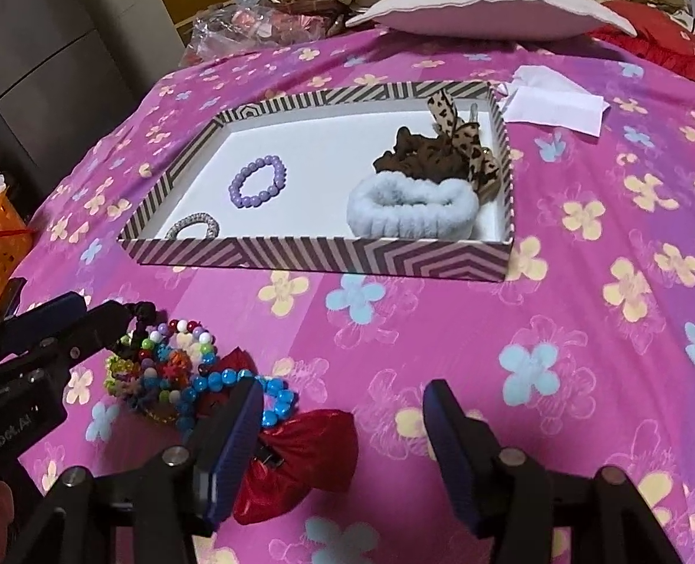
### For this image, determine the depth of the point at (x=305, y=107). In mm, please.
About 387 mm

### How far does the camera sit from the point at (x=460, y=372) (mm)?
About 187 mm

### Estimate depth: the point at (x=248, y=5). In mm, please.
About 798 mm

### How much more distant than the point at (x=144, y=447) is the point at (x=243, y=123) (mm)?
About 224 mm

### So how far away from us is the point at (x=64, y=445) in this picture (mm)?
About 211 mm

